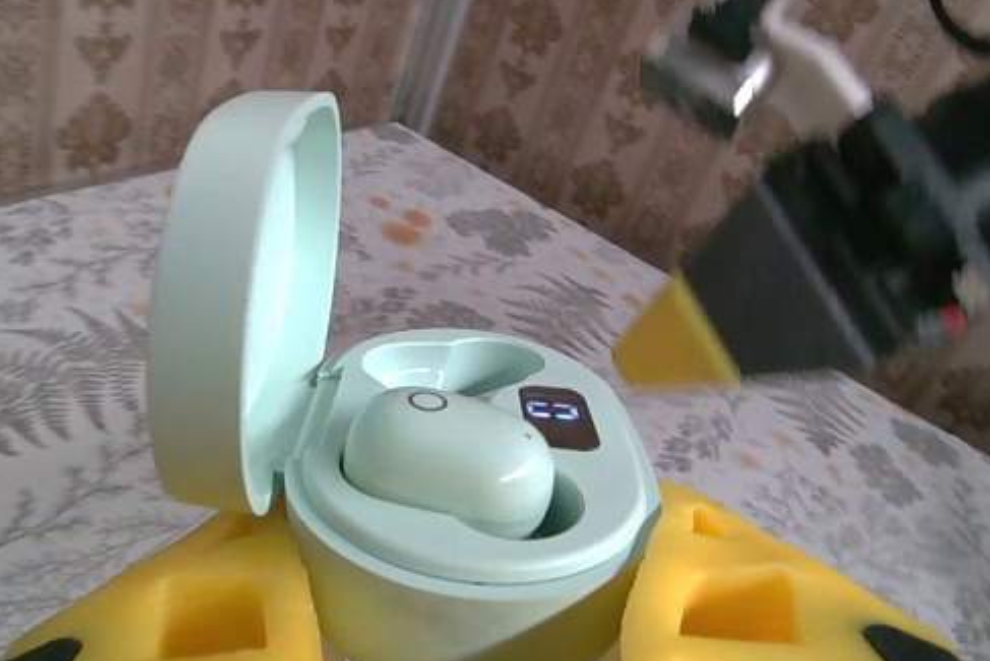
- If I'm looking through this camera, how far away is the lid in cm? Reply in plain English.
- Relative to the camera, the lid sits at a depth of 6.1 centimeters.
- Tell me how far into the scene the seated earbud sits, measured from the camera. [cm] Reply in plain English.
- Seen from the camera, the seated earbud lies at a depth of 7.5 centimeters.
- Length of the seated earbud (longest side) in cm? Reply in plain English.
- Measured along its longest side, the seated earbud is about 2.1 centimeters.
- Give me the depth of the charging case. [cm] Reply in plain English.
- From where the picture was taken, the charging case is about 6.7 centimeters away.
